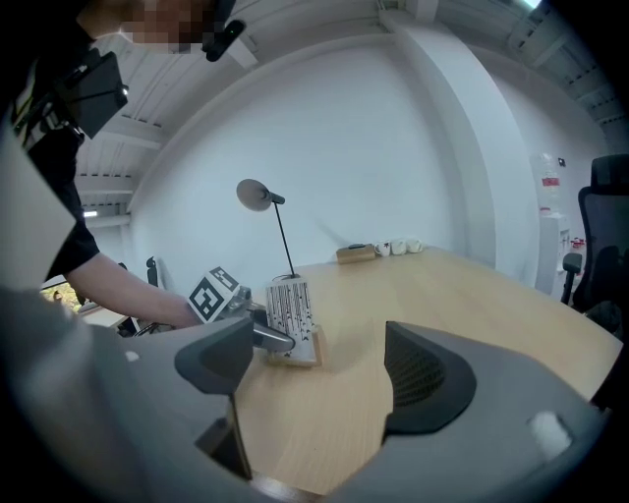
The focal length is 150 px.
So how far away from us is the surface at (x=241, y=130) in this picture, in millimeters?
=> 1046 millimeters
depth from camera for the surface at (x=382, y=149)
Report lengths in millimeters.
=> 818 millimeters
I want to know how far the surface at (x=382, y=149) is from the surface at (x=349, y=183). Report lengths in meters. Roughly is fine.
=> 0.32 meters
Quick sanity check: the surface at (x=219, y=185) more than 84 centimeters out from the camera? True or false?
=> True
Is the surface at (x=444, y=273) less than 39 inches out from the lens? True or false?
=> True
